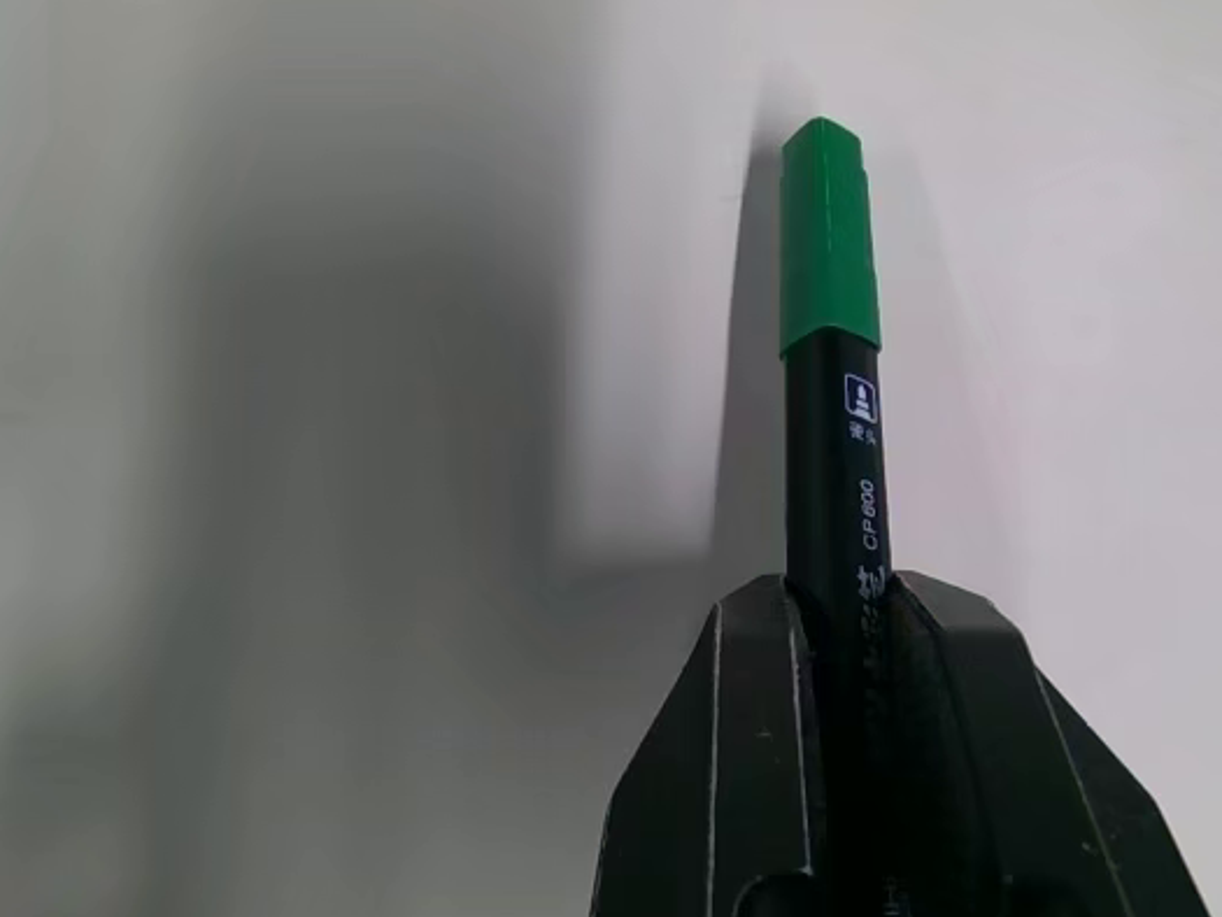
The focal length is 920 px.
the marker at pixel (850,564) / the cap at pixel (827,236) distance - 4 centimetres
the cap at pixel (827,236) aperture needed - 1 centimetre
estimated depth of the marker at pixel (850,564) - 9 centimetres
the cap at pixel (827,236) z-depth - 11 centimetres
